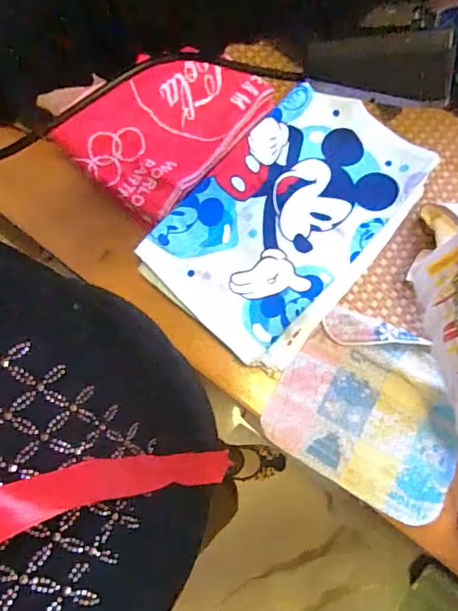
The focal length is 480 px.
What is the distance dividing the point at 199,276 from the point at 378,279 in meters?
0.234

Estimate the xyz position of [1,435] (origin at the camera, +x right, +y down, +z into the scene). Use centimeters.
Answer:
(-10.0, 5.7, 21.3)

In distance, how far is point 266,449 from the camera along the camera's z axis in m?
1.238

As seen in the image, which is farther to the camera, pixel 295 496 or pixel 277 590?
pixel 295 496

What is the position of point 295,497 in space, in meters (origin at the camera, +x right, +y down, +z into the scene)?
(0.173, 0.502, 1.265)

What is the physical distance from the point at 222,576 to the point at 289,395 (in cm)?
81.8

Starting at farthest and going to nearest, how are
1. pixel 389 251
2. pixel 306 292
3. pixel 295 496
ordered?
1. pixel 295 496
2. pixel 389 251
3. pixel 306 292

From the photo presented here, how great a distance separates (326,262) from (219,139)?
0.672 feet

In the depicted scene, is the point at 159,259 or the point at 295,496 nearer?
the point at 159,259

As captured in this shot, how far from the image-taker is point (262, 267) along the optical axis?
0.596 metres

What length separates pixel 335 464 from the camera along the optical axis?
603 millimetres

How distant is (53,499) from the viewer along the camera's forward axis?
0.683ft

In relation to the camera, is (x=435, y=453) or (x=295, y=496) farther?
(x=295, y=496)

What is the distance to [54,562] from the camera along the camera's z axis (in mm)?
217

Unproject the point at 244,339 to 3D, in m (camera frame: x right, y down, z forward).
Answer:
(0.019, 0.041, 0.587)

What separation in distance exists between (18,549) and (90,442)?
0.059 metres

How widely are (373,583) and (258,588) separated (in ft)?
0.914

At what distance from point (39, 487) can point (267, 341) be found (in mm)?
402

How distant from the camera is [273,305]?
0.590 metres

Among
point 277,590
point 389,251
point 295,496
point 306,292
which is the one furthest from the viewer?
point 295,496

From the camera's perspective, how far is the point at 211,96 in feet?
2.098

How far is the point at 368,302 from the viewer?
2.044 feet

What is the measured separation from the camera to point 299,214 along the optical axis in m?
0.609
